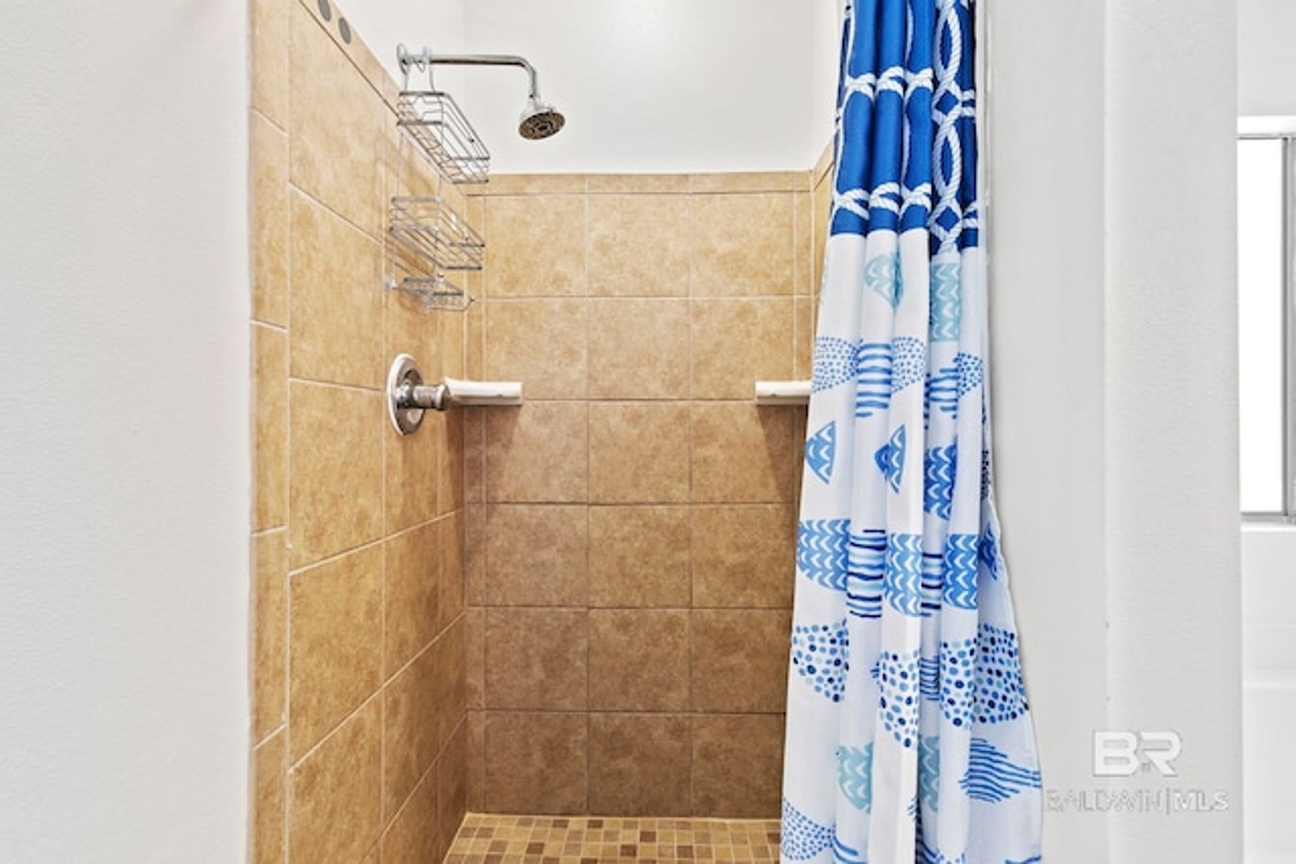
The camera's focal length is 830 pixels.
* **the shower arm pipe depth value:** 160.2 centimetres
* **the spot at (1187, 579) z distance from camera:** 89.5 centimetres
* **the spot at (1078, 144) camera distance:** 92.9 centimetres
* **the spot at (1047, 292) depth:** 97.1 centimetres
